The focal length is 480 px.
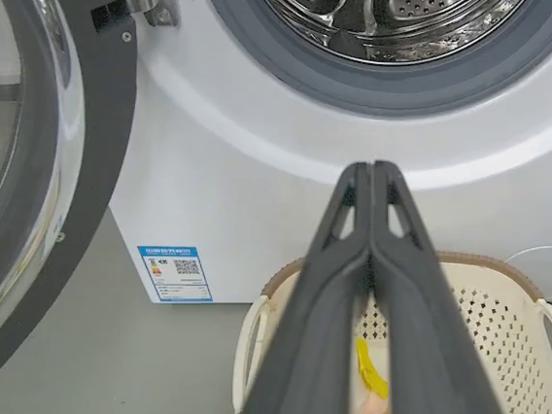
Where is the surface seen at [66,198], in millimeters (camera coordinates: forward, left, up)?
(291, 113, 6)

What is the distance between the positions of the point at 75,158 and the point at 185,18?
180 millimetres

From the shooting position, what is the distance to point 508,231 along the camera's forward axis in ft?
1.64

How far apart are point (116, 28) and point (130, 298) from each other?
17.86 inches

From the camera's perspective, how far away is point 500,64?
384 mm

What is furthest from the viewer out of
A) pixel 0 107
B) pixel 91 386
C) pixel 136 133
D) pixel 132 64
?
pixel 91 386

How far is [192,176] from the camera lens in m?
0.51

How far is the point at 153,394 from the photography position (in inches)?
24.39

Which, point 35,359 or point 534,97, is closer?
point 534,97

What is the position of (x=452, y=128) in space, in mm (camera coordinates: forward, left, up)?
(438, -169, 75)

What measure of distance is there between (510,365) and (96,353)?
505 mm

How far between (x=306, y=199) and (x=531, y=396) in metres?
0.30

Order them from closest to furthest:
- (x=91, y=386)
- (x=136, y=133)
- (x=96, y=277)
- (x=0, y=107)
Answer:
1. (x=0, y=107)
2. (x=136, y=133)
3. (x=91, y=386)
4. (x=96, y=277)

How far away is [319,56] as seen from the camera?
1.431 feet

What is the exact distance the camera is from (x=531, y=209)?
1.548 ft

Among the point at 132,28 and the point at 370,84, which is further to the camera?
the point at 370,84

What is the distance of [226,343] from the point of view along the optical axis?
0.65 metres

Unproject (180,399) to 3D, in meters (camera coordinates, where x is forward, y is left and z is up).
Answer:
(0.608, 0.106, -0.220)

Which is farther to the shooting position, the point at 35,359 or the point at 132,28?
the point at 35,359

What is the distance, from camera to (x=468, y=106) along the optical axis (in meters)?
0.42

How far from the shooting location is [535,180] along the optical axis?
0.44m

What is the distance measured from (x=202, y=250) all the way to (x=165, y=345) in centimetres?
15.6

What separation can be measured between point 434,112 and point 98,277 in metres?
0.55
